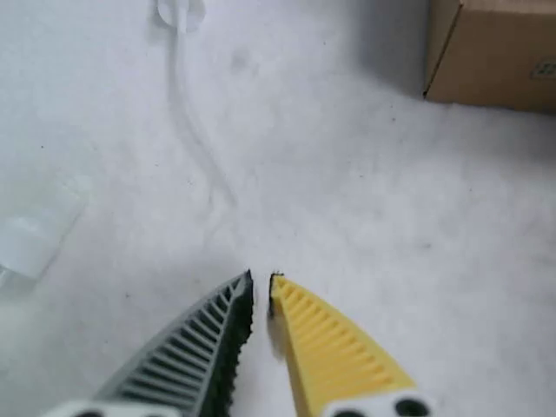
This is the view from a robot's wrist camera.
which farther the point at column 96, row 52 vs the point at column 9, row 253	the point at column 96, row 52
closer: the point at column 352, row 392 or the point at column 41, row 116	the point at column 352, row 392
the point at column 25, row 403 camera depth	180 millimeters
the point at column 9, row 253 to the point at column 202, row 234 dist	93 millimeters
the point at column 202, row 234 depth value	199 millimeters
lens-to-point at column 135, row 94 distance	224 millimeters
